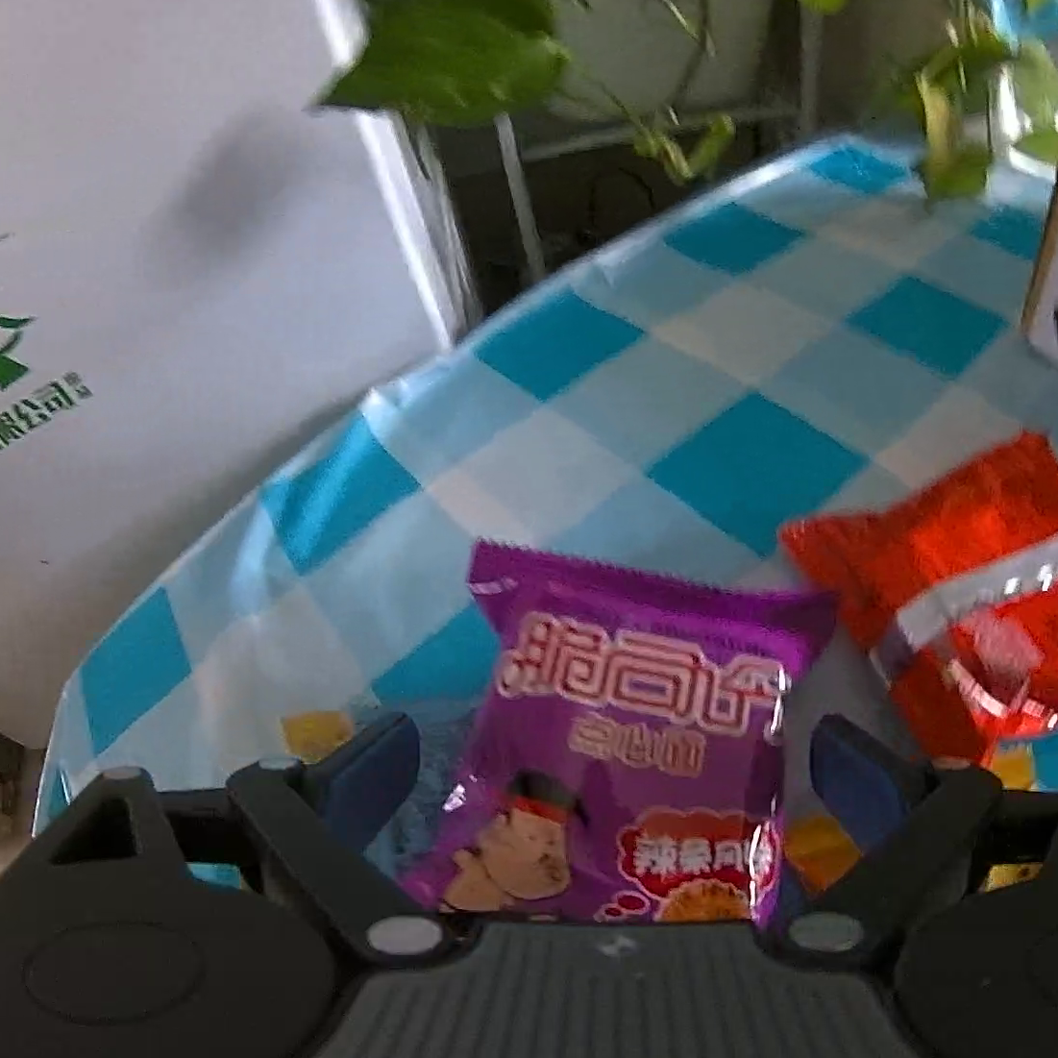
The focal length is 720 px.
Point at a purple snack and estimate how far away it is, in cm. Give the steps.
Pixel: (634, 727)
Edges: (475, 719), (782, 784)
Span in pixels = sqrt((782 - 475)^2 + (784 - 719)^2) = 314 px
True span: about 6.6 cm
Distance from the camera = focal length * true span / span in pixels = 720 * 6.6 / 314 = 15.1 cm
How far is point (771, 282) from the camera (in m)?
0.297
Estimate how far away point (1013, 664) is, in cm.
14.9
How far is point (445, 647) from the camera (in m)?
0.213
